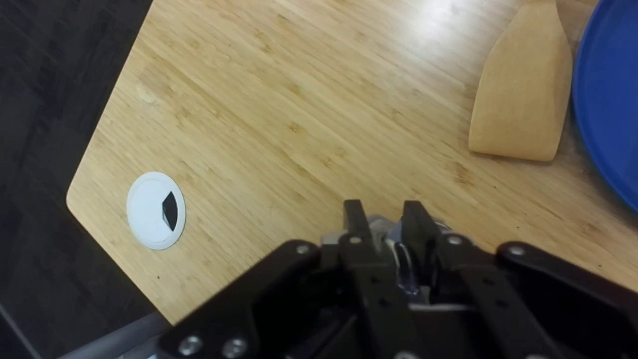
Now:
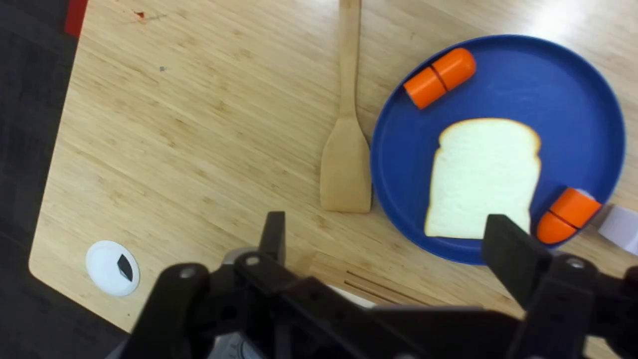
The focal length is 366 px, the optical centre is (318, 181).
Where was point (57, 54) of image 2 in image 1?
hidden
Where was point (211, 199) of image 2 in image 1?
[301, 126]
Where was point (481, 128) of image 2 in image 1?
out of view
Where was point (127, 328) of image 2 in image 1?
[153, 298]
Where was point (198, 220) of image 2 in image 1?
[276, 155]
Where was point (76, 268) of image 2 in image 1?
[115, 205]
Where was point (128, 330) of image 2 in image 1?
[155, 302]
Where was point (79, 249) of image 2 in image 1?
[124, 180]
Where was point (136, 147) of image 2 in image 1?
[221, 51]
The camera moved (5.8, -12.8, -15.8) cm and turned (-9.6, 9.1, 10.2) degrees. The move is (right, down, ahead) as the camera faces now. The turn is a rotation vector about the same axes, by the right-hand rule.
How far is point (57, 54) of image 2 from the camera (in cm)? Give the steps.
In image 1: hidden, so can't triangulate
Depth: about 141.9 cm
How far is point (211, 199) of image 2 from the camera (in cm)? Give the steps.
In image 1: (301, 126)
Lens distortion: small
With the camera's turn undone = (301, 126) rotated by (9.6, -9.1, -10.2) degrees = (224, 69)
Disparity in y = 69 - 199 = -130 px
Pixels from centre = 69 - 181 = -112 px
Depth = (focal length * move down - pixels from centre * move ahead) / disparity = (366 * (-12.8) - (-112) * (-15.8)) / (-130) = (-4684.8 - 1769.6) / (-130) = -6454.4 / (-130) = 49.6 cm
